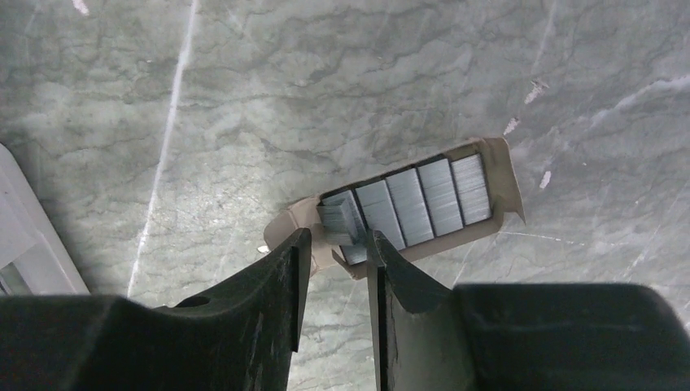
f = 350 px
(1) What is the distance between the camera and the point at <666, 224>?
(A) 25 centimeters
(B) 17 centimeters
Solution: B
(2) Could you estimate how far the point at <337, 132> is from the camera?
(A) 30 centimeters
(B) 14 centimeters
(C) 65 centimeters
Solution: B
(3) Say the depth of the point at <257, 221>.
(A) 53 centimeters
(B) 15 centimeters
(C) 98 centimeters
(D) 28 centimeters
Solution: B
